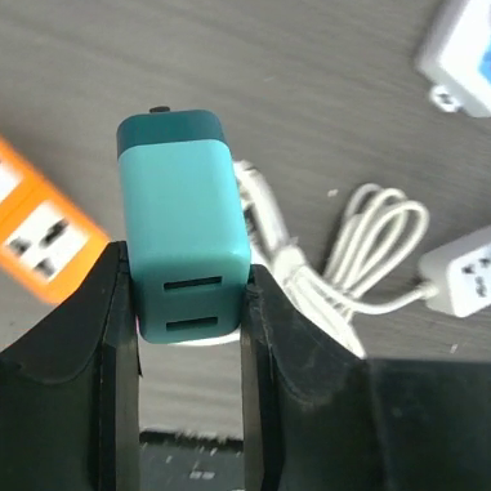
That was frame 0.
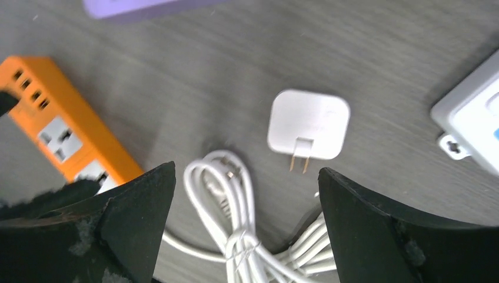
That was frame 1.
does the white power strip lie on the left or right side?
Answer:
Right
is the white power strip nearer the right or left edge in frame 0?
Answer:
Right
